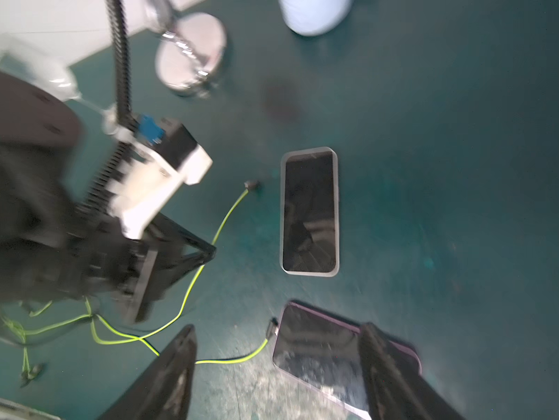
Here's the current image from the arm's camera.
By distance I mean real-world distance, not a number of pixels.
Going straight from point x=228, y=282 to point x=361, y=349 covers 26cm.
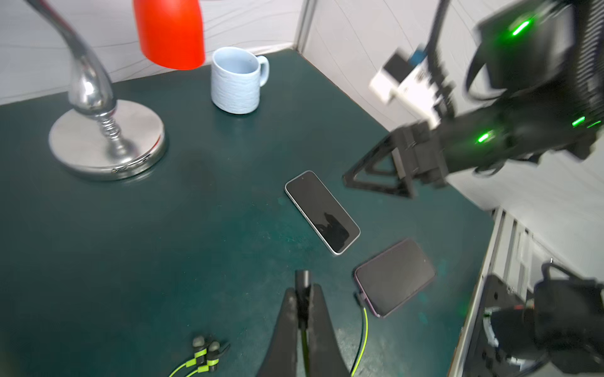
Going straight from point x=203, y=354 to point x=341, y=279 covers 20cm.
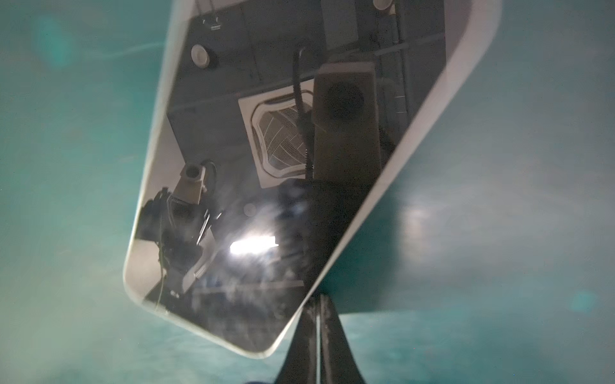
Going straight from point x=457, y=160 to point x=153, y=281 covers 14cm.
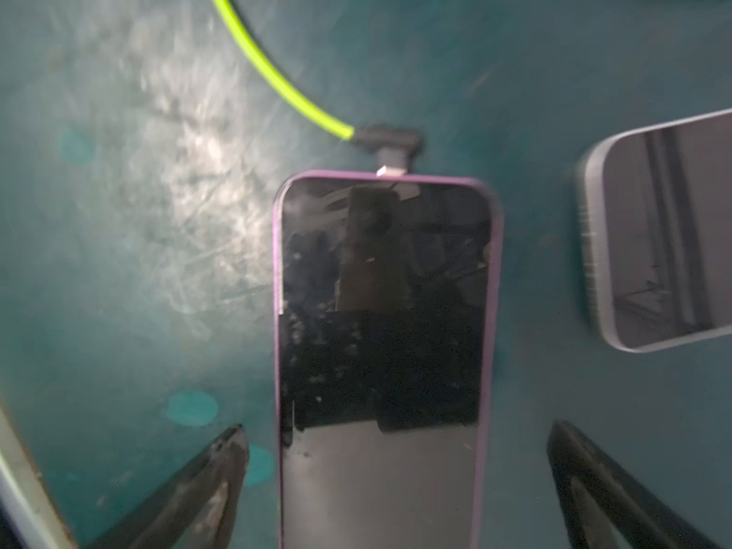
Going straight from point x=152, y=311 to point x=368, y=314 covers 8cm.
